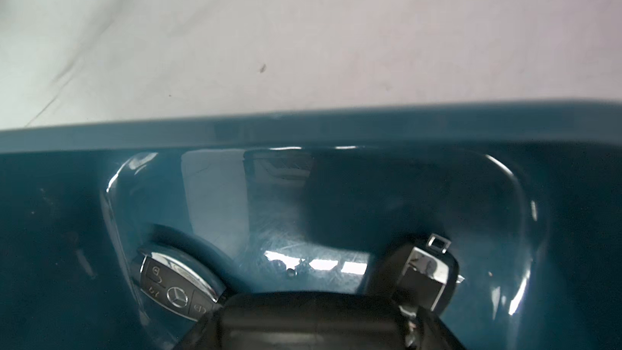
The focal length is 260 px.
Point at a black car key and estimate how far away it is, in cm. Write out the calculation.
Pixel: (297, 337)
Edge pixels: (221, 336), (404, 339)
Size in the image = sqrt((404 - 221)**2 + (339 - 336)**2) = 183 px
Physical size ~ 5.8 cm
Depth = focal length * physical size / size in the image = 260 * 5.8 / 183 = 8.2 cm
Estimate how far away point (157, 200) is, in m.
0.144
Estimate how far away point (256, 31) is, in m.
0.107
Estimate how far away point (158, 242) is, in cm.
15.0
